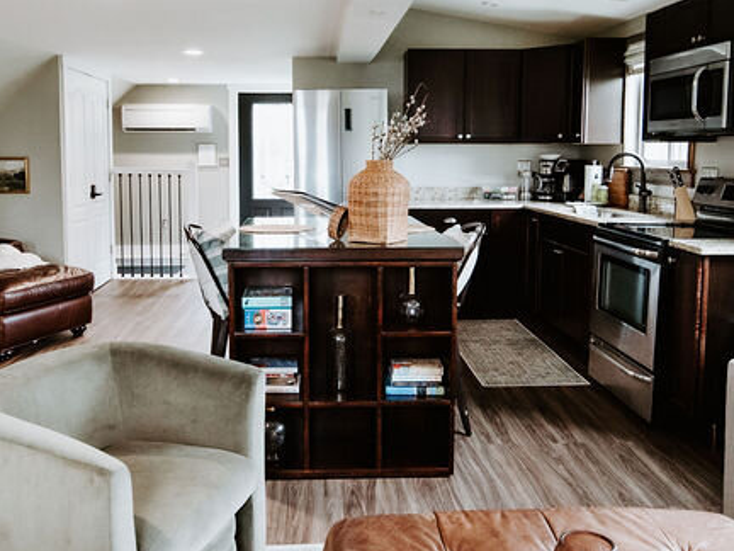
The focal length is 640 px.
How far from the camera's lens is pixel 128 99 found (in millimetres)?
7382

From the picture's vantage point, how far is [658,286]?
3.23 meters

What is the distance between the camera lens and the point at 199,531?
5.16ft

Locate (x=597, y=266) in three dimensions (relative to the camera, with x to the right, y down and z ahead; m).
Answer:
(1.33, -0.08, 3.87)

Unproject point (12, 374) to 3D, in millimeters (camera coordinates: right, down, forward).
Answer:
(-938, 252, 1657)

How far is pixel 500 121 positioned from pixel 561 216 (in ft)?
4.03

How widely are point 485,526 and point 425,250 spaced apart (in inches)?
46.6

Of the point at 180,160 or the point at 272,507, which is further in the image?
the point at 180,160

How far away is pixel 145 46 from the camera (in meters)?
4.96

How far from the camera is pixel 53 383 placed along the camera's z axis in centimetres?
173

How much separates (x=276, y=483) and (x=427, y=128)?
346 cm

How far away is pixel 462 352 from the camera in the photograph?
440 cm

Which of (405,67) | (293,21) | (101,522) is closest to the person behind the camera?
(101,522)

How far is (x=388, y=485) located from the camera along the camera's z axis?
2675mm

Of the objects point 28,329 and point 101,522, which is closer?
point 101,522

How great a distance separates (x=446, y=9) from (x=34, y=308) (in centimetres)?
387

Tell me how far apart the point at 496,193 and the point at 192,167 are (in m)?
3.67

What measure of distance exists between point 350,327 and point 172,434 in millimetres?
942

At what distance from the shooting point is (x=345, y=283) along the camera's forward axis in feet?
8.61

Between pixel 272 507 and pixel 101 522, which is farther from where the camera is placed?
pixel 272 507

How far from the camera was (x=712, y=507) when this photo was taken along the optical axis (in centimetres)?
262

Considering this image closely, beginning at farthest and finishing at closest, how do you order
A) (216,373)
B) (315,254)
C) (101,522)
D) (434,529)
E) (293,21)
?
(293,21) > (315,254) > (216,373) > (434,529) > (101,522)

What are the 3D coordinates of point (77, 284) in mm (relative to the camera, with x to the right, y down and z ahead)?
(-2099, 44, 4492)
